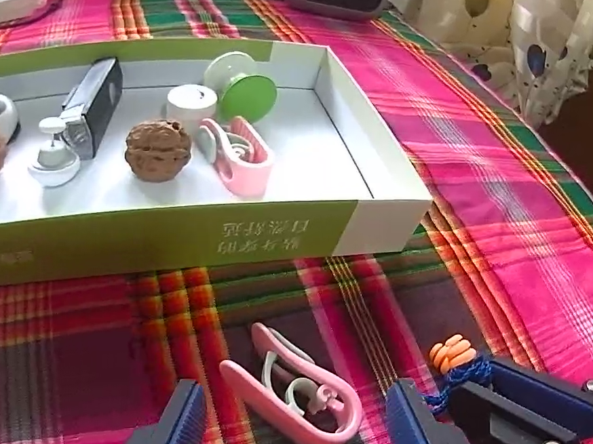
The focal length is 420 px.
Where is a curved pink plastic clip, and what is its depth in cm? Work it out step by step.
Location: (328, 391)
Edge pixels: (269, 422), (315, 364)
Apparent span = √((315 − 269)² + (422 − 364)²) = 74 px
Actual span ≈ 2.4 cm
Depth = focal length × actual span ÷ apparent span = 420 × 2.4 ÷ 74 = 13.6 cm
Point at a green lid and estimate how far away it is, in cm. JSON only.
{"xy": [252, 94], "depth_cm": 20.9}
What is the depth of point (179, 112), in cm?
19.8
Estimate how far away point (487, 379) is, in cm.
14.5
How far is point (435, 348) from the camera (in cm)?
15.8
